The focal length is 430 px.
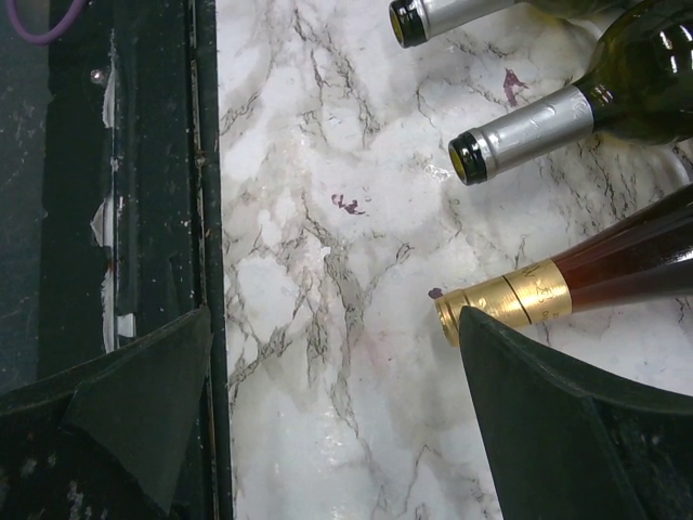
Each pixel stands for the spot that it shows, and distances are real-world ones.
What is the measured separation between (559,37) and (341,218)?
189 mm

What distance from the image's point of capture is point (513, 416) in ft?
0.322

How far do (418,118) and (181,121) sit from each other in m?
0.180

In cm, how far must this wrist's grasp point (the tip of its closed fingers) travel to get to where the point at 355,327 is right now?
11.9

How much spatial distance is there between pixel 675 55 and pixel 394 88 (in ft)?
0.517

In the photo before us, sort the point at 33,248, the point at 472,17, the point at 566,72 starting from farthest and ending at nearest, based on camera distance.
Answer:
the point at 33,248 > the point at 566,72 > the point at 472,17

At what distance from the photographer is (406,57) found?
0.977ft

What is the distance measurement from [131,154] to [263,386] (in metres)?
0.205

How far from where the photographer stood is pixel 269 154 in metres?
0.303

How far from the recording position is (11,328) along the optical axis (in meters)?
0.310

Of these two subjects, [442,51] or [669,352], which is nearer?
[669,352]

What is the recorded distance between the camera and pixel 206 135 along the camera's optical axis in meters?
0.318

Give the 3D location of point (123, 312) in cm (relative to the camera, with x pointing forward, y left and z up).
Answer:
(29.8, 16.0, -3.5)

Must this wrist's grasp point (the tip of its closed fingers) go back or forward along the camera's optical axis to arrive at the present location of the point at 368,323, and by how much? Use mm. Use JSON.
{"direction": "forward", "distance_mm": 116}

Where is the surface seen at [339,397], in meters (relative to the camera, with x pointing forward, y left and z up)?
(0.260, 0.006, -0.082)

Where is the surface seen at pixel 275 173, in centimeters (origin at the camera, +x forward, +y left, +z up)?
(29.9, 5.2, 6.3)

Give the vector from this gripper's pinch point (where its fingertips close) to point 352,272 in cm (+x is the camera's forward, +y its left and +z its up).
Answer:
(12.5, -0.7, 1.3)

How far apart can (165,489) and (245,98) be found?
0.907 ft

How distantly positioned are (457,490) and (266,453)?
115 millimetres

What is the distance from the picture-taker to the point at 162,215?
31.0cm

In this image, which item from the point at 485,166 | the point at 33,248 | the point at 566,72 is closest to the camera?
the point at 485,166

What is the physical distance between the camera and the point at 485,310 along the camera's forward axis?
0.212 m

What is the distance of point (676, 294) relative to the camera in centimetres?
19.8

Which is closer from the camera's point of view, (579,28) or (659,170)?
(659,170)

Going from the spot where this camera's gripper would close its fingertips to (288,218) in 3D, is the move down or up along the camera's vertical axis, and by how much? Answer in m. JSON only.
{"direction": "up", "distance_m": 0.050}

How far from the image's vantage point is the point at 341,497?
24.8 cm

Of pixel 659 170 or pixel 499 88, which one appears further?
pixel 499 88
